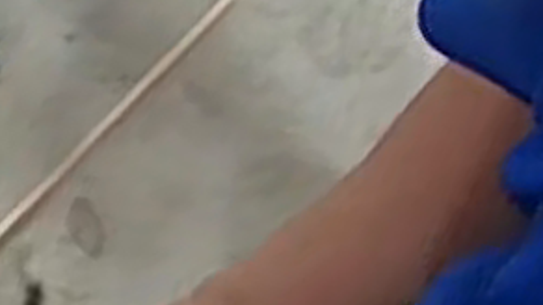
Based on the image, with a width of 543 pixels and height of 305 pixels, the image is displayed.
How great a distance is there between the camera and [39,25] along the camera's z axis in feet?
5.415

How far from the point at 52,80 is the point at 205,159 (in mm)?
200

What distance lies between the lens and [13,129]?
1599 millimetres

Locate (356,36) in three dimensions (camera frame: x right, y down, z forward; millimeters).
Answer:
(99, -136, 1681)

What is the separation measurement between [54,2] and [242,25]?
0.224 meters

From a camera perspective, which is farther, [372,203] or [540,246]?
[372,203]

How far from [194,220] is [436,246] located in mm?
994

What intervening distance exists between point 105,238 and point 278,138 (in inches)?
8.77

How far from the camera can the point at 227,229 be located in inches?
62.67

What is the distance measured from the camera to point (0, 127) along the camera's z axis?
1593mm

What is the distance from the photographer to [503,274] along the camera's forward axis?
0.360 meters

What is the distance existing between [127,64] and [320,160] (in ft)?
0.848

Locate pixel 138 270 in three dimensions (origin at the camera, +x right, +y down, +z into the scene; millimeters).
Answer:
(-149, 133, 1592)

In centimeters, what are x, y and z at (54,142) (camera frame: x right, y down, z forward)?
(-24.5, -1.2, 160.2)

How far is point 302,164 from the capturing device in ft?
5.235

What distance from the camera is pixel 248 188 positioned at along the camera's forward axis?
5.208 ft

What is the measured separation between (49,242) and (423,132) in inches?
40.56

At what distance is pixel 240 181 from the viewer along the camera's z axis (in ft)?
5.201

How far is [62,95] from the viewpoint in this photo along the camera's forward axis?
1.630m
